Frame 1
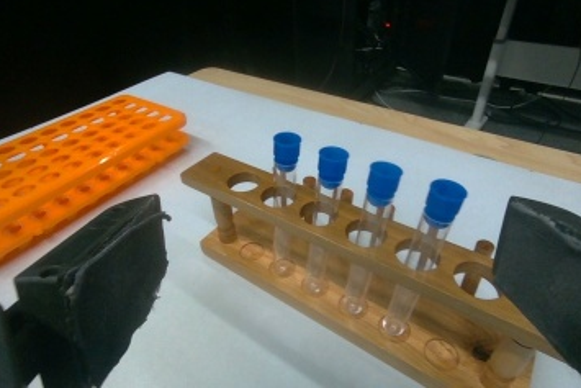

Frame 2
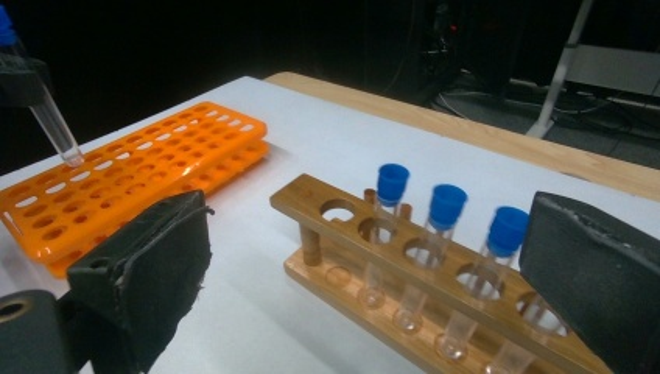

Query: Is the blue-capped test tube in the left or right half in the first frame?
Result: Right
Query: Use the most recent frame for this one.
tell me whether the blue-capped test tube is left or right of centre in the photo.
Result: Right
